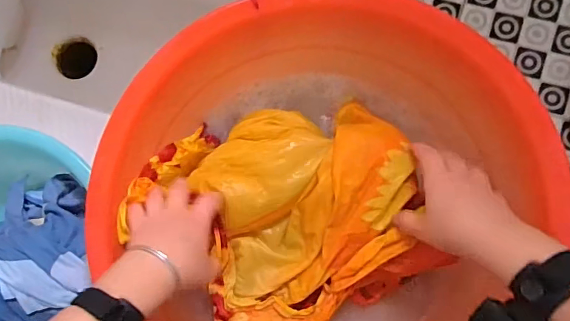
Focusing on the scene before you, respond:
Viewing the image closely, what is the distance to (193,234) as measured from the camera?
443 mm

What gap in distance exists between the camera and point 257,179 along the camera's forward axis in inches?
20.91

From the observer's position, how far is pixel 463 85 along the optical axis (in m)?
0.508

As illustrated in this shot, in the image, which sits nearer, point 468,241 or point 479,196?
point 468,241

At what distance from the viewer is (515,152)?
48.7 cm

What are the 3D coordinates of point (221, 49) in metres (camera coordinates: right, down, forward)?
(-0.071, -0.117, 0.495)

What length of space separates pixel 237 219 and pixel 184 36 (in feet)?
0.682

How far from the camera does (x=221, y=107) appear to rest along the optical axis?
0.564 metres

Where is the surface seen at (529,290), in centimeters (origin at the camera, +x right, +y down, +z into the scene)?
(17.8, 9.8, 36.3)

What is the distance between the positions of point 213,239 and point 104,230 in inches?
4.91

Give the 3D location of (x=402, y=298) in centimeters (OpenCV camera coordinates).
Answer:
(13.5, 16.4, 55.3)

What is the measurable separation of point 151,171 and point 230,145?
101 mm

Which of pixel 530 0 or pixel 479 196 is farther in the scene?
pixel 530 0

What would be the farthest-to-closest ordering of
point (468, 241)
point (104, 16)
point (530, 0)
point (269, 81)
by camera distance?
point (104, 16), point (530, 0), point (269, 81), point (468, 241)

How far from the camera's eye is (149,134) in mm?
491

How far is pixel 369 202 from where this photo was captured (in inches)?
19.98

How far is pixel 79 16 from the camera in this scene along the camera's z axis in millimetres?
731

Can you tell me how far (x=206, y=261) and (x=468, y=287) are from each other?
295 mm

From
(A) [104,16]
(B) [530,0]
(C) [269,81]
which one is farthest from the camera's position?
(A) [104,16]

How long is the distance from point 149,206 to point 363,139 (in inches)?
9.71

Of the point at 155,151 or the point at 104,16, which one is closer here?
the point at 155,151

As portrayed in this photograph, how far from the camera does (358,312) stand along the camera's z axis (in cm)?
55.3

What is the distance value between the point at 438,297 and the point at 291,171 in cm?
22.0
